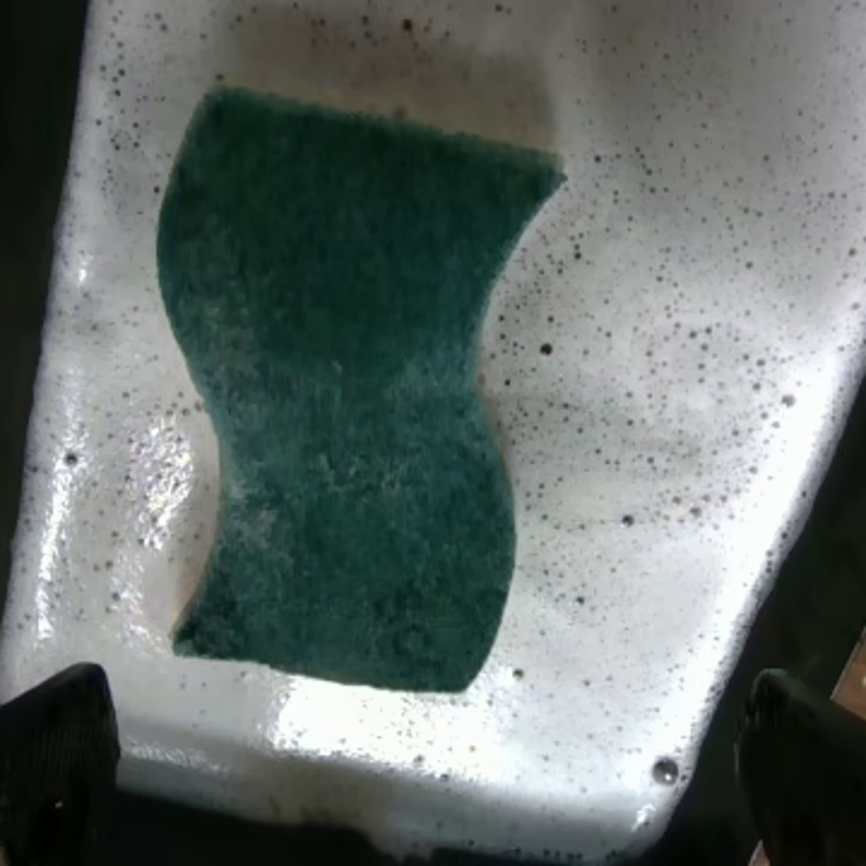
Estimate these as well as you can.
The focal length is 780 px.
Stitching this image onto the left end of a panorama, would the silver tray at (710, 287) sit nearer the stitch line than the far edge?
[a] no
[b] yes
[b]
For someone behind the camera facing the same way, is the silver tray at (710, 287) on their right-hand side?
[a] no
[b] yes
[b]
